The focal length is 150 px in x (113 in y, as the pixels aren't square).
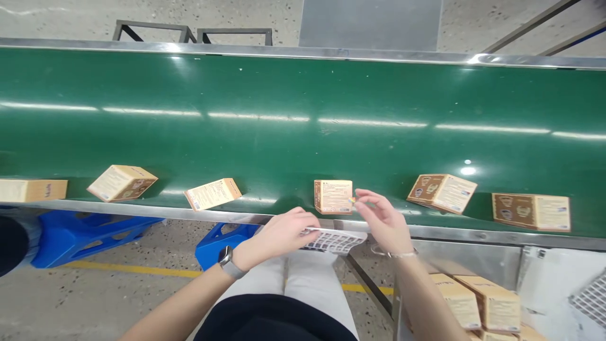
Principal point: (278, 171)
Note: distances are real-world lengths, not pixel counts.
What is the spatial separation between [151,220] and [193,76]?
4.731ft

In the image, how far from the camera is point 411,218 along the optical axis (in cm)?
41.2

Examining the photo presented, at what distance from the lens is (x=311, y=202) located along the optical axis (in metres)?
0.42

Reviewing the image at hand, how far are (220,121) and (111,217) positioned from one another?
164.7cm

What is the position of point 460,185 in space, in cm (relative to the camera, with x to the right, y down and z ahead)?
(42.4, 4.4, 34.5)

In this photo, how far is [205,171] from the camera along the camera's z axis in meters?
0.43

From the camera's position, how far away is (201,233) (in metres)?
1.20

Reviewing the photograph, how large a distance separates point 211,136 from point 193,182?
18.8 cm

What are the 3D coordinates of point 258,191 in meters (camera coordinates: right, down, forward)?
(-0.059, 0.073, 0.419)

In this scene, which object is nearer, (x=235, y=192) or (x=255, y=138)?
(x=235, y=192)

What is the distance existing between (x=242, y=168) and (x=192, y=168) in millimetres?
150

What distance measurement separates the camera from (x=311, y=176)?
0.42 m

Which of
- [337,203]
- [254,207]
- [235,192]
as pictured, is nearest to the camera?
[337,203]

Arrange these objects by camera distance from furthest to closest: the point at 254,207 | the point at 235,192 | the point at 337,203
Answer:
1. the point at 254,207
2. the point at 235,192
3. the point at 337,203

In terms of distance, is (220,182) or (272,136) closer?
(220,182)

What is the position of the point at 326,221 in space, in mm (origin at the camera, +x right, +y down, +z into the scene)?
(143, 201, 453)

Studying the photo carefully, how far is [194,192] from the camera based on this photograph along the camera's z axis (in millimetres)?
356

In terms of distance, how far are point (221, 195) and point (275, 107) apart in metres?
0.35

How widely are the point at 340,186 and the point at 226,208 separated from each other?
31.7 cm

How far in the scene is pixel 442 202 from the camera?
342 millimetres

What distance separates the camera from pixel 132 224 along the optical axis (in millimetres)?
1178

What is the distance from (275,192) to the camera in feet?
1.38
